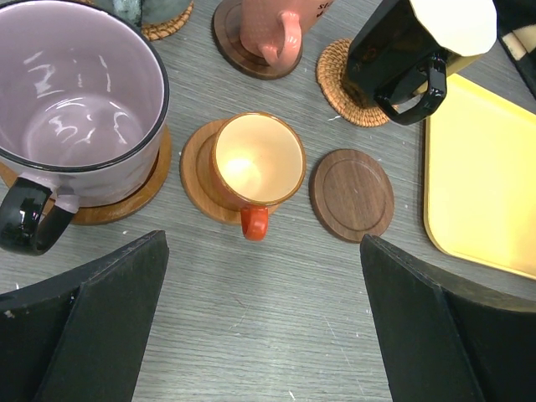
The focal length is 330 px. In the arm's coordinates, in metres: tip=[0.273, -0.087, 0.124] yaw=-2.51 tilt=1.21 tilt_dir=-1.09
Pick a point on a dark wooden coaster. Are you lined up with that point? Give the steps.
Dark wooden coaster: at (203, 196)
Where the gripper would land if lowered straight down: (208, 264)
Gap right in the picture ≈ -0.009 m
Gap up in the picture ≈ 0.050 m
Picture right, in the arm's axes = (cos(yaw), sin(yaw)) = (cos(-2.51), sin(-2.51)) = (-0.807, -0.590)
Picture up, in the arm's axes = (-sin(yaw), cos(yaw)) = (0.590, -0.807)
Move = gap right × picture right + gap up × picture up = -0.009 × (-0.807, -0.590) + 0.050 × (0.590, -0.807) = (0.037, -0.035) m
Target = tip + move = (0.273, -0.087) + (0.037, -0.035) = (0.310, -0.122) m
Length of the move = √(0.037² + (-0.035)²) = 0.051 m
Lined up (within 0.02 m)? 0.051 ≥ 0.02, so no
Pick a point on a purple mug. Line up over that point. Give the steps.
Purple mug: at (85, 85)
Where the gripper would land if lowered straight down: (208, 264)
Gap right in the picture ≈ -0.095 m
Gap up in the picture ≈ 0.102 m
Picture right, in the arm's axes = (cos(yaw), sin(yaw)) = (cos(-2.51), sin(-2.51)) = (-0.807, -0.590)
Picture up, in the arm's axes = (-sin(yaw), cos(yaw)) = (0.590, -0.807)
Move = gap right × picture right + gap up × picture up = -0.095 × (-0.807, -0.590) + 0.102 × (0.590, -0.807) = (0.137, -0.026) m
Target = tip + move = (0.273, -0.087) + (0.137, -0.026) = (0.410, -0.113) m
Length of the move = √(0.137² + (-0.026)²) = 0.139 m
Lined up already (within 0.02 m)? 0.139 ≥ 0.02, so no
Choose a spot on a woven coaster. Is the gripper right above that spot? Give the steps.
Woven coaster: at (330, 66)
Where the gripper would land if lowered straight down: (208, 264)
Gap right in the picture ≈ 0.108 m
Gap up in the picture ≈ 0.201 m
Picture right, in the arm's axes = (cos(yaw), sin(yaw)) = (cos(-2.51), sin(-2.51)) = (-0.807, -0.590)
Picture up, in the arm's axes = (-sin(yaw), cos(yaw)) = (0.590, -0.807)
Move = gap right × picture right + gap up × picture up = 0.108 × (-0.807, -0.590) + 0.201 × (0.590, -0.807) = (0.031, -0.226) m
Target = tip + move = (0.273, -0.087) + (0.031, -0.226) = (0.304, -0.313) m
Length of the move = √(0.031² + (-0.226)²) = 0.228 m
Lined up (within 0.02 m)? 0.228 ≥ 0.02, so no
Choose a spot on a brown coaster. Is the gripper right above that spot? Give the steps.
Brown coaster: at (350, 190)
Where the gripper would land if lowered straight down: (208, 264)
Gap right in the picture ≈ 0.124 m
Gap up in the picture ≈ 0.071 m
Picture right, in the arm's axes = (cos(yaw), sin(yaw)) = (cos(-2.51), sin(-2.51)) = (-0.807, -0.590)
Picture up, in the arm's axes = (-sin(yaw), cos(yaw)) = (0.590, -0.807)
Move = gap right × picture right + gap up × picture up = 0.124 × (-0.807, -0.590) + 0.071 × (0.590, -0.807) = (-0.058, -0.130) m
Target = tip + move = (0.273, -0.087) + (-0.058, -0.130) = (0.215, -0.217) m
Length of the move = √((-0.058)² + (-0.130)²) = 0.142 m
Lined up (within 0.02 m)? 0.142 ≥ 0.02, so no
